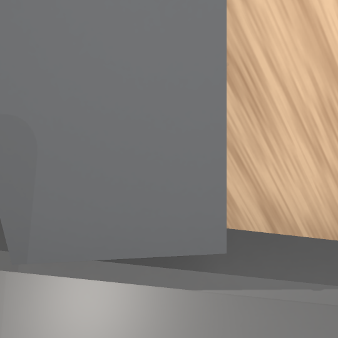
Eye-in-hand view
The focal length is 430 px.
- the block near (100, 123) camera distance: 5.5 centimeters
- depth of the spot at (282, 10): 7.0 centimeters
- camera depth of the spot at (243, 103): 7.6 centimeters
- Euclidean distance the block near (100, 123) to the spot at (13, 316): 5.7 centimeters
- the spot at (328, 23) depth estimate: 7.1 centimeters
